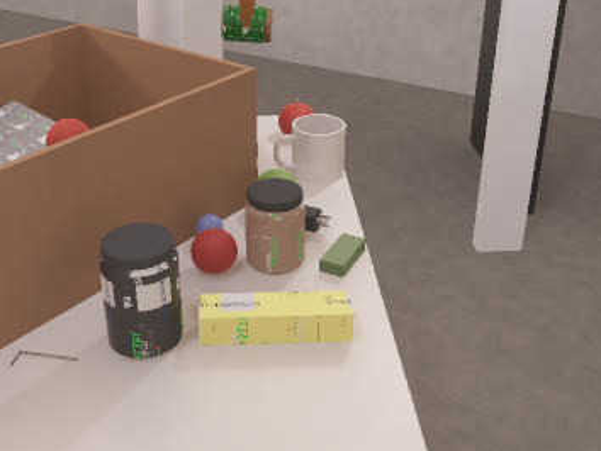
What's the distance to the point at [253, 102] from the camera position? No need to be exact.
about 117cm
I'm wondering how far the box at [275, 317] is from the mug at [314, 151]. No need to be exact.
about 42cm
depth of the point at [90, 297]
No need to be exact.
about 102cm
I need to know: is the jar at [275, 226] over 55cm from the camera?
yes
